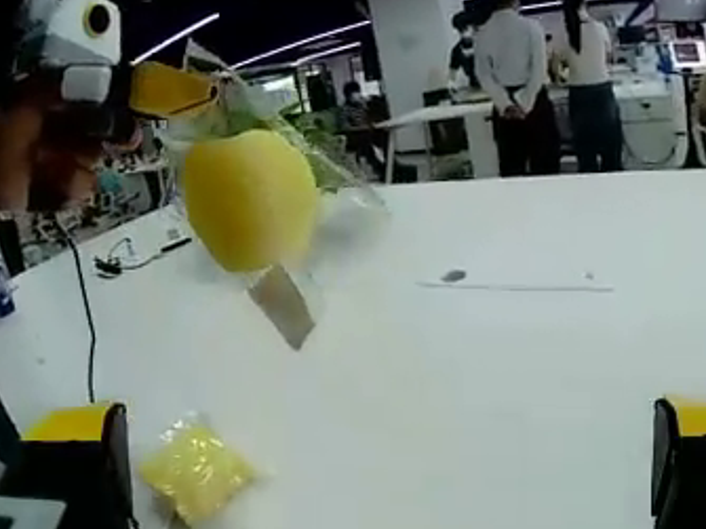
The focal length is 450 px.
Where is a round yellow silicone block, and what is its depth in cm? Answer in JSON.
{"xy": [247, 197], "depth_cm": 21.2}
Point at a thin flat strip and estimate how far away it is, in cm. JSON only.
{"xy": [515, 287], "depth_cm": 61.6}
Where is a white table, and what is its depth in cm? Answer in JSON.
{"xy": [557, 412], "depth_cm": 37.0}
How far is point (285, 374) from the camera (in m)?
0.519
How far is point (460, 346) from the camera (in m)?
0.512
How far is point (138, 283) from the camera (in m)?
0.953
